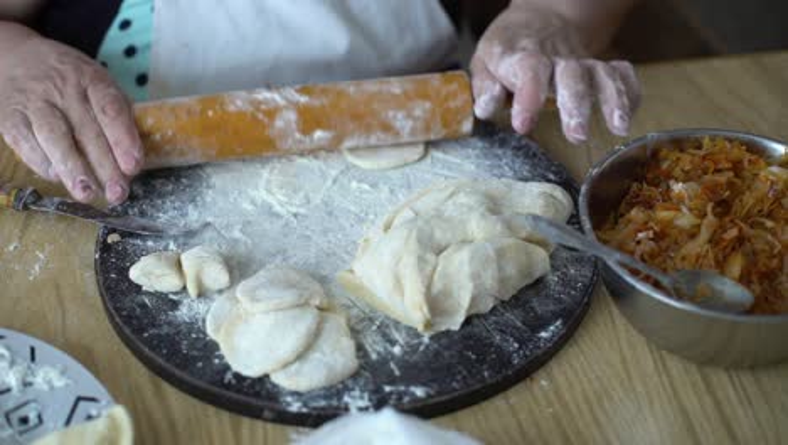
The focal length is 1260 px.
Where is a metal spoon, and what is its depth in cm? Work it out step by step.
Pixel: (674, 282)
Endpoints: (524, 218), (750, 305)
Span in pixels = sqrt((750 - 524)^2 + (305 - 218)^2) = 242 px
Physical span: about 15.7 cm
Distance from the camera = focal length * physical span / span in pixels = 1260 * 15.7 / 242 = 81.7 cm
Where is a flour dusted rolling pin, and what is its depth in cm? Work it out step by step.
Pixel: (307, 118)
Endpoints: (142, 135), (472, 101)
Span in pixels = sqrt((472 - 142)^2 + (135 - 101)^2) = 332 px
Physical span: about 25.8 cm
Distance from the camera = focal length * physical span / span in pixels = 1260 * 25.8 / 332 = 97.9 cm
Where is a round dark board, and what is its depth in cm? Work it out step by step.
Pixel: (379, 376)
Endpoints: (110, 319), (575, 326)
Span in pixels = sqrt((575 - 110)^2 + (326 - 319)^2) = 465 px
Physical span: about 30.4 cm
Distance from the camera = focal length * physical span / span in pixels = 1260 * 30.4 / 465 = 82.4 cm
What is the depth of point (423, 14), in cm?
113.9
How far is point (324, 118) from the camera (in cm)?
98.1
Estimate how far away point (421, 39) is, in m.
1.149
